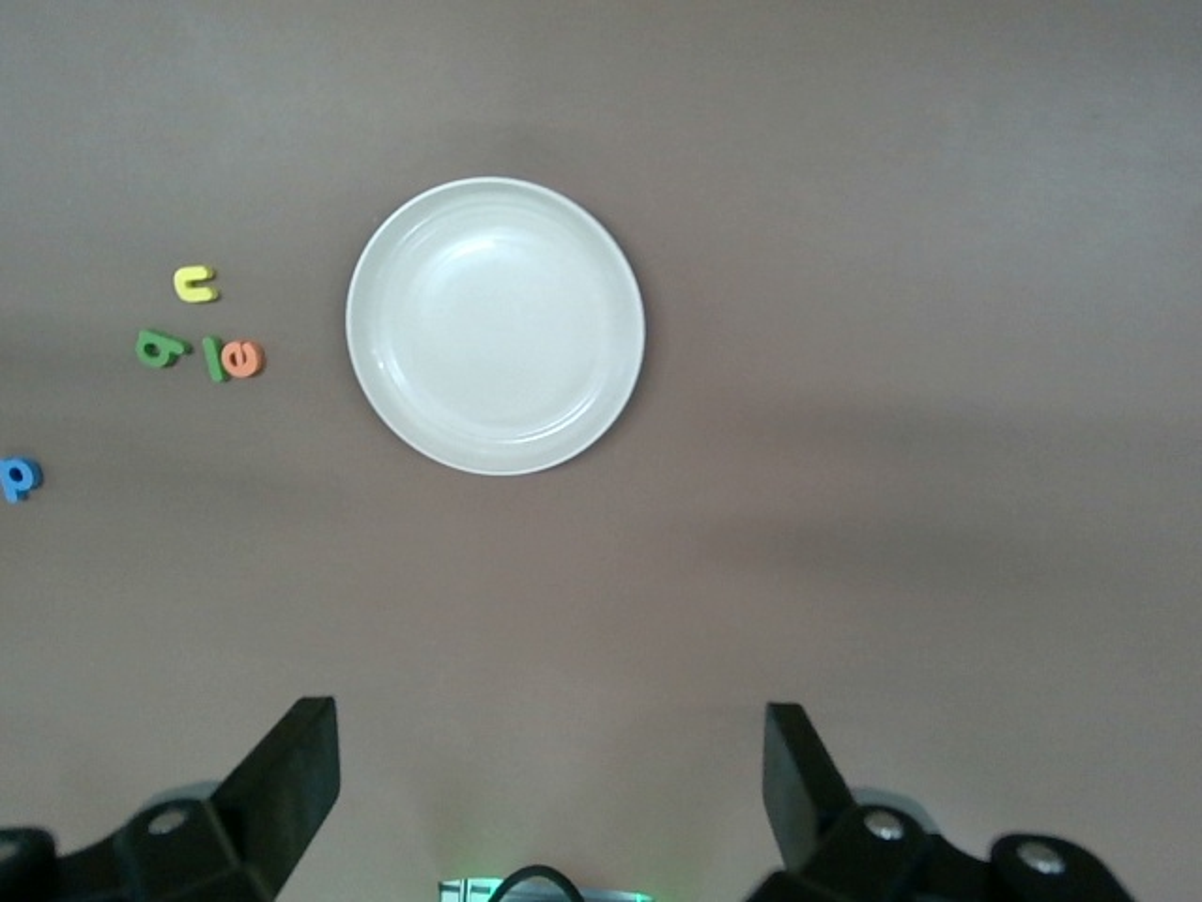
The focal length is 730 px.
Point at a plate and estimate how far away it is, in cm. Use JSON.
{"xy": [494, 305], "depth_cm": 50.0}
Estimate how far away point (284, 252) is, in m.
0.497
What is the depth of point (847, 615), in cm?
56.1
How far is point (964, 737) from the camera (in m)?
0.588
